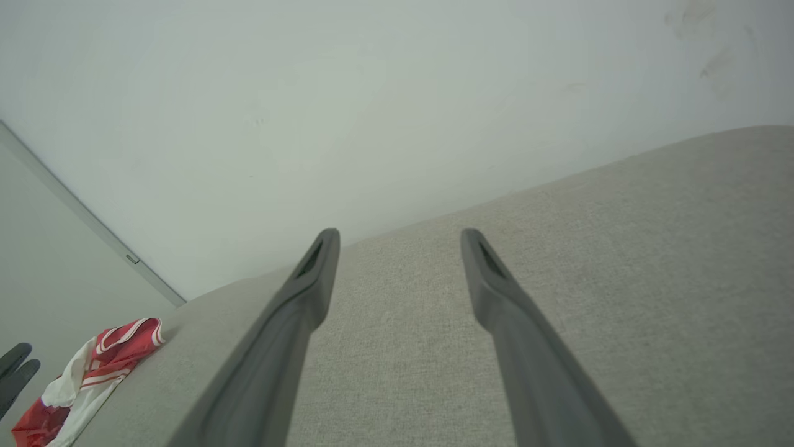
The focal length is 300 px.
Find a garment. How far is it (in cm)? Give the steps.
Pixel: (133, 339)
Edge pixels: (67, 363), (106, 399)
Size in pixels = √((106 - 67)² + (399 - 363)²) = 53 px
Real size ≈ 8.0 cm
Depth = focal length · real size / size in pixels = 300 · 8.0 / 53 = 45.3 cm
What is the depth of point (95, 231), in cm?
82.5
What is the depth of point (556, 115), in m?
0.506
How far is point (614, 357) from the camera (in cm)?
19.1
